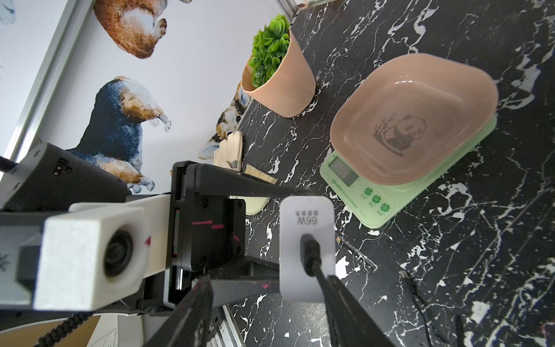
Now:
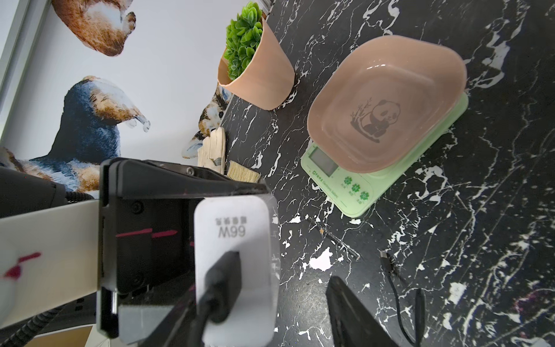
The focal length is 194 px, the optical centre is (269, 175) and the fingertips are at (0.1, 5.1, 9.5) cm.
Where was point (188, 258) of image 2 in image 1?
[231, 248]
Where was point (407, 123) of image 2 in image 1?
[433, 138]
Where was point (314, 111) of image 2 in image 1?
[338, 121]
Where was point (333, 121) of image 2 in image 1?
[356, 132]
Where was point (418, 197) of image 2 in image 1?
[440, 212]
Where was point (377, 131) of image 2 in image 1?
[400, 144]
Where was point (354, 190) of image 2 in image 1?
[374, 201]
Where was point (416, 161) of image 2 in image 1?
[439, 177]
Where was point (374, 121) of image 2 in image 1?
[398, 135]
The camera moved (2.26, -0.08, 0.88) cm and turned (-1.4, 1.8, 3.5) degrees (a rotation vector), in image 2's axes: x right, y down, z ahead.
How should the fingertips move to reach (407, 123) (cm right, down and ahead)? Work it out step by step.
Match in image 1: (433, 138)
Lens distortion: small
Corrected for the turn = (433, 138) rotated by (1.4, -1.8, -3.5) degrees = (421, 124)
Parallax in x = 421 - 407 = 14 px
Pixels from centre = 421 - 269 = 152 px
Depth = (focal length × move right - pixels from centre × move ahead) / parallax = (194 × 2.26 - 152 × 0.88) / 14 = (438.44 - 133.76) / 14 = 304.68 / 14 = 21.8 cm
Right of the camera ≈ 15.6 cm
Down from the camera ≈ -5.5 cm
Offset = (right, down, depth) - fingertips = (15.6, -5.5, 21.8) - (0.1, 5.1, 9.5) = (15.5, -10.6, 12.3) cm
Between the fingers? no
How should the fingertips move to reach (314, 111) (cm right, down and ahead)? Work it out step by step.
Match in image 1: (338, 121)
Lens distortion: small
Corrected for the turn = (338, 121) rotated by (1.4, -1.8, -3.5) degrees = (328, 113)
Parallax in x = 328 - 314 = 14 px
Pixels from centre = 328 - 269 = 59 px
Depth = (focal length × move right - pixels from centre × move ahead) / parallax = (194 × 2.26 - 59 × 0.88) / 14 = (438.44 - 51.92) / 14 = 386.52 / 14 = 27.6 cm
Right of the camera ≈ 6.5 cm
Down from the camera ≈ -8.6 cm
Offset = (right, down, depth) - fingertips = (6.5, -8.6, 27.6) - (0.1, 5.1, 9.5) = (6.4, -13.7, 18.1) cm
Between the fingers? no
